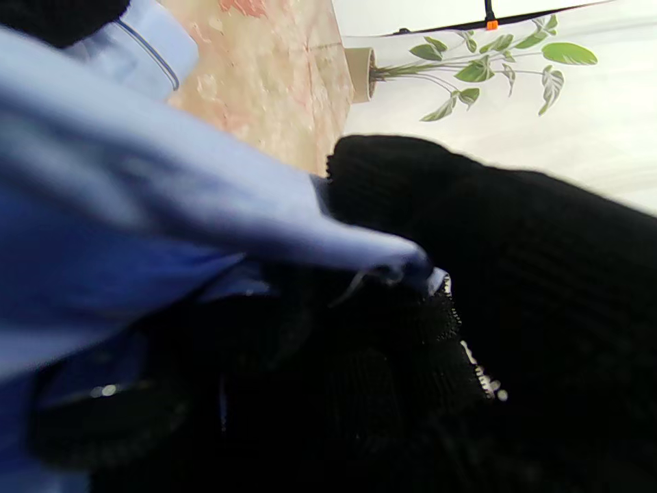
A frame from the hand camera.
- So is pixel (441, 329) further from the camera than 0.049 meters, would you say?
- yes
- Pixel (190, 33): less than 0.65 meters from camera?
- yes
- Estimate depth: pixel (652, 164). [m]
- 0.458 meters
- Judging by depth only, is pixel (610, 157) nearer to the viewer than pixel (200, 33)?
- no
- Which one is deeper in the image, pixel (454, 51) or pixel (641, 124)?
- pixel (454, 51)
